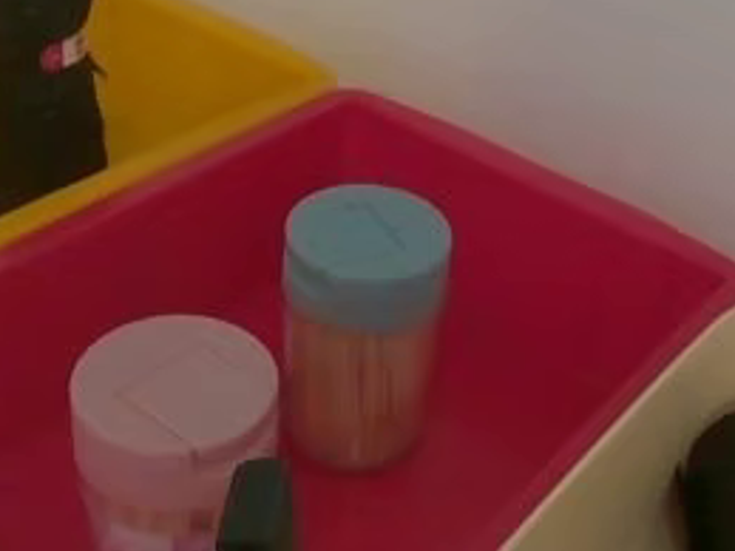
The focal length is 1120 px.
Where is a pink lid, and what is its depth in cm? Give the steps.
Position in the image: (174, 396)
Edge pixels: (72, 410), (276, 410)
Size in the image = 276 − 72 = 204 px
True size ≈ 4.7 cm
Depth = focal length × true size ÷ size in the image = 1120 × 4.7 ÷ 204 = 25.8 cm
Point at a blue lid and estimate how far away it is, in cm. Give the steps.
Position in the image: (364, 245)
Edge pixels: (285, 250), (446, 264)
Size in the image = √((446 − 285)² + (264 − 250)²) = 162 px
True size ≈ 4.7 cm
Depth = focal length × true size ÷ size in the image = 1120 × 4.7 ÷ 162 = 32.5 cm
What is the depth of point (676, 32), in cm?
41.8
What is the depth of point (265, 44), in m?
0.468
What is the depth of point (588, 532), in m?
0.294
